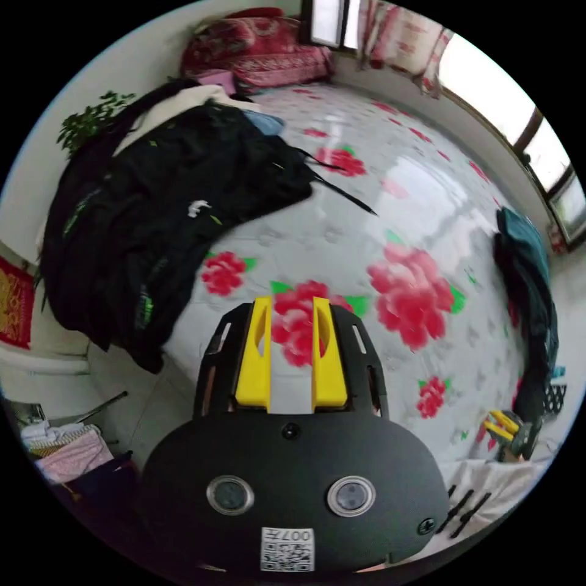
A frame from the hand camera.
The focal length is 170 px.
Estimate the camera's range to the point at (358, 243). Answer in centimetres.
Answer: Close to 27.0 cm.
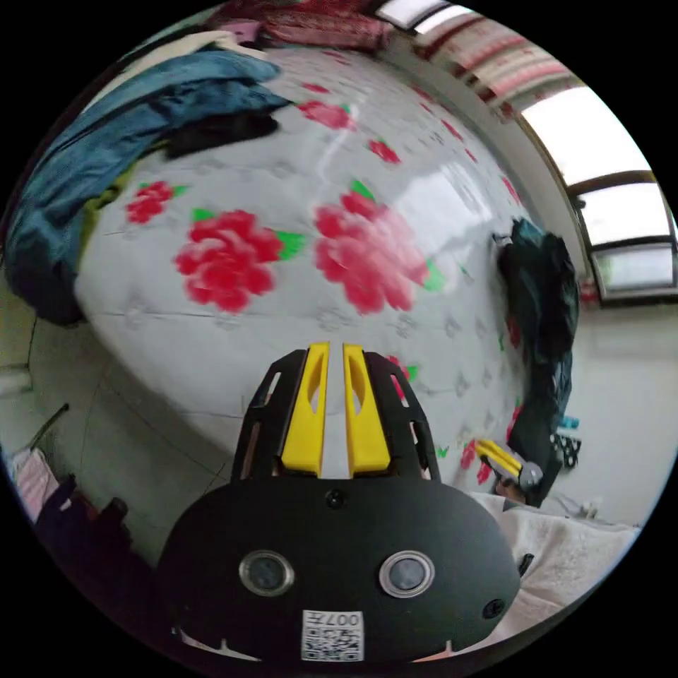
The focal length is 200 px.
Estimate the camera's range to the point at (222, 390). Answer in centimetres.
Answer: Close to 19.1 cm.
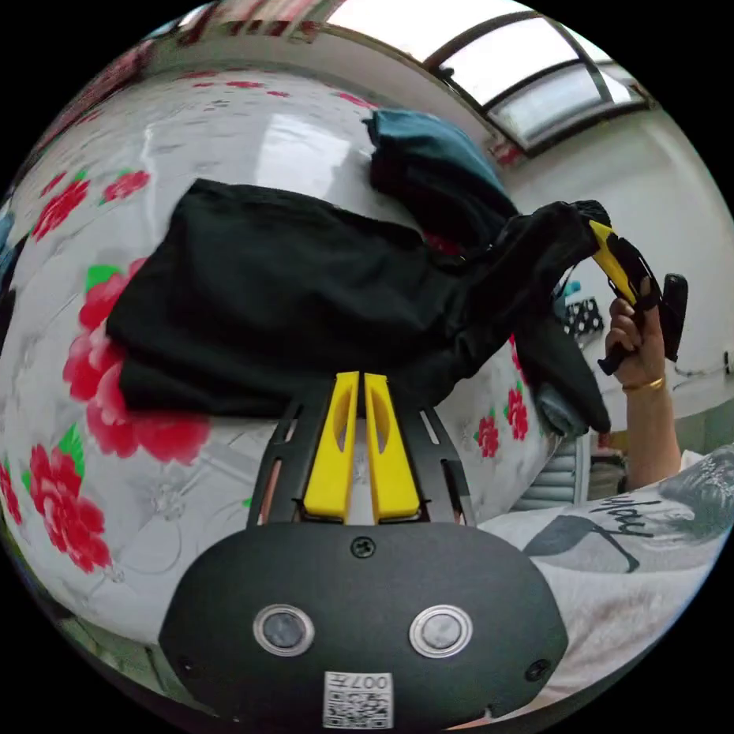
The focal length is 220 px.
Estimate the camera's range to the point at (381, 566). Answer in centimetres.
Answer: Close to 3.9 cm.
